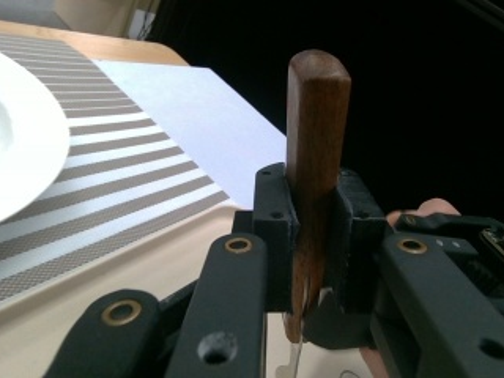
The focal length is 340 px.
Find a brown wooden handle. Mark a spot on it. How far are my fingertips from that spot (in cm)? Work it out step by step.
Where the fingertips would meet: pixel (299, 195), depth ≈ 11.2 cm
Brown wooden handle: pixel (318, 79), depth ≈ 8.0 cm
Ahead = object depth - fingertip depth = 8.0 - 11.2 = -3.2 cm
Right of the fingertips ≈ 0.2 cm
Down from the fingertips ≈ -2.8 cm
Straight-line distance = √(ahead² + right² + down²) = √((-3.2)² + 0.2² + (-2.8)²) = 4.3 cm
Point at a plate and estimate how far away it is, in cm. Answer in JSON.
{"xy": [0, 126], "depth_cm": 22.6}
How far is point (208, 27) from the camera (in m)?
1.260
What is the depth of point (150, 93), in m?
0.406
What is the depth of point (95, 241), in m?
0.225
